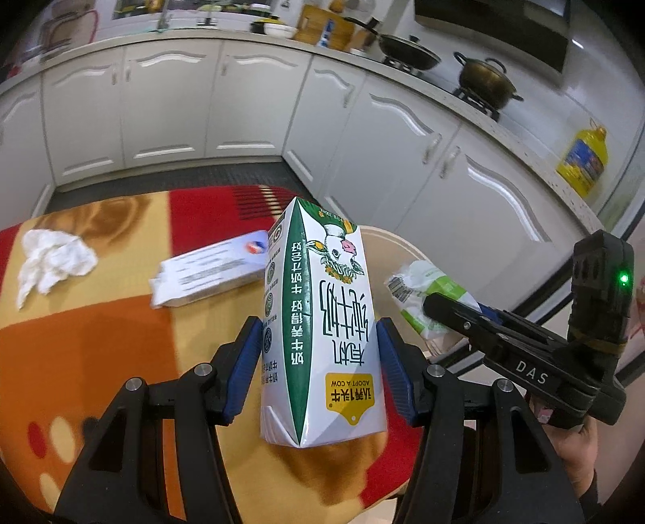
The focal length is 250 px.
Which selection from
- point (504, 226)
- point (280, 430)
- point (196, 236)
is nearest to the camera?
point (280, 430)

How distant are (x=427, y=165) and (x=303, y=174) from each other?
0.733 m

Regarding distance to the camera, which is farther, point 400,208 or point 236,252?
point 400,208

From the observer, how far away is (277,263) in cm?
11.4

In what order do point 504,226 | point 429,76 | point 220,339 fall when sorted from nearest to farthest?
1. point 220,339
2. point 504,226
3. point 429,76

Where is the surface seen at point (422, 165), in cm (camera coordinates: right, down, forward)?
(31.4, -29.8, 66.9)

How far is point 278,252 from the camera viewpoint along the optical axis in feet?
0.383

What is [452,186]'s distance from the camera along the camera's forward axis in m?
0.602

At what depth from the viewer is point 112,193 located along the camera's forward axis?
2.860 feet

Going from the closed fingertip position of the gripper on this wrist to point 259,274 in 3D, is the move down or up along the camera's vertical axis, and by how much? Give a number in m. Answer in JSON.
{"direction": "up", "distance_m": 0.025}

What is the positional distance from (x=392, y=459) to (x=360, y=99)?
1.031 meters

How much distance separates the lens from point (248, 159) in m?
1.322

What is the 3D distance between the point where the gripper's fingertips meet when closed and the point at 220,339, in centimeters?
9.9

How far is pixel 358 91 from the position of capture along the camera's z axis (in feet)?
2.598

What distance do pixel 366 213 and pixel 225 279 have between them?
2.635 feet

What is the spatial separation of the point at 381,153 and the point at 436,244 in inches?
14.49

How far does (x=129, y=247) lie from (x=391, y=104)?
0.842 metres

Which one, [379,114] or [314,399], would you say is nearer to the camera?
[314,399]

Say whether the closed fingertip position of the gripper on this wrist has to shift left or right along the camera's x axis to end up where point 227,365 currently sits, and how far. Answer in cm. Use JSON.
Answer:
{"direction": "left", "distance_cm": 3.3}

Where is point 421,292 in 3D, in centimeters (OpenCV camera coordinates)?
(7.4, 2.1, 16.7)

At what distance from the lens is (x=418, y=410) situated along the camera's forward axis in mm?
62

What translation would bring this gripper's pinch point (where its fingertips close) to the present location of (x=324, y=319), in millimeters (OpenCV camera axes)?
(2, -12, -32)

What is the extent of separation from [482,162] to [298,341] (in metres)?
0.666

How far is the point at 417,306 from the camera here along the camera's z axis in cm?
16.8

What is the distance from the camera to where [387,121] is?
2.395 feet

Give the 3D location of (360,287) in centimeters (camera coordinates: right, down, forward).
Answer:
(2.1, 1.2, 12.1)

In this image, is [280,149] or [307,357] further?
[280,149]
